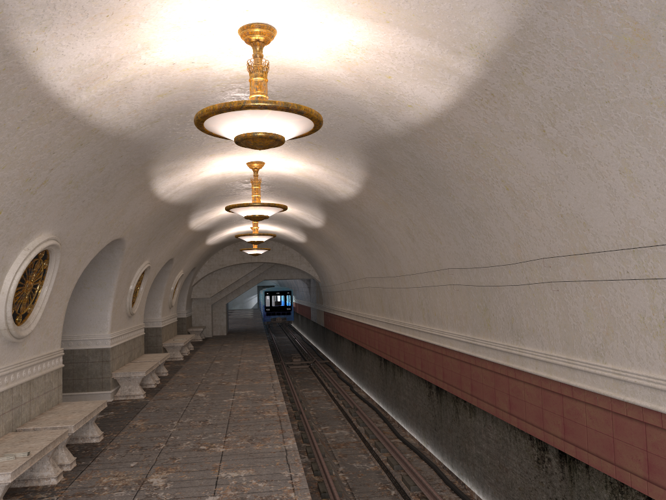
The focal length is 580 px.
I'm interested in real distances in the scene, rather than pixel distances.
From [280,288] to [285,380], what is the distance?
74.9 ft

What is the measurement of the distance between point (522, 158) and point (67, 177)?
4.44 metres

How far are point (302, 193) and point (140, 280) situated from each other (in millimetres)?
4055

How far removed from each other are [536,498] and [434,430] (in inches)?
145

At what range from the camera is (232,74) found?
5475 millimetres

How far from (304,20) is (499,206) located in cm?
273

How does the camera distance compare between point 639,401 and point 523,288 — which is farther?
point 523,288

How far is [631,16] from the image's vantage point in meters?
3.01

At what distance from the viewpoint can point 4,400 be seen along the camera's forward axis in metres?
6.12

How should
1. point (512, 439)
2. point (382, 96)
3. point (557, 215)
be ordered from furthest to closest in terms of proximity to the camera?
point (512, 439) → point (382, 96) → point (557, 215)

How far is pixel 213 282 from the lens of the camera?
24.1 meters

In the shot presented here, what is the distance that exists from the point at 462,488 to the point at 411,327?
10.5 feet

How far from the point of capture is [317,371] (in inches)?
805

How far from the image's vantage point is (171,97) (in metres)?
5.66

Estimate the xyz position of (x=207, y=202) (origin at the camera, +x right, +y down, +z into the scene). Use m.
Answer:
(-2.61, -0.99, 11.96)

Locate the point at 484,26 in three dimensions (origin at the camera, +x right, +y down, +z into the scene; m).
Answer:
(1.00, -1.47, 3.80)

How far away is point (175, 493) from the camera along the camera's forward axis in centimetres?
561

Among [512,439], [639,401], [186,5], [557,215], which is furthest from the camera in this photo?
[512,439]

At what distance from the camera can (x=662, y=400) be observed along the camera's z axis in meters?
4.20

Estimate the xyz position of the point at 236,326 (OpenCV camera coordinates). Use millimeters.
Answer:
(-5281, 4179, 31539)

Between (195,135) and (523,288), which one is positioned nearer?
(523,288)

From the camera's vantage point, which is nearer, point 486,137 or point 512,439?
point 486,137

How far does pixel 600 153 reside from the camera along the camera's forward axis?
13.2 ft
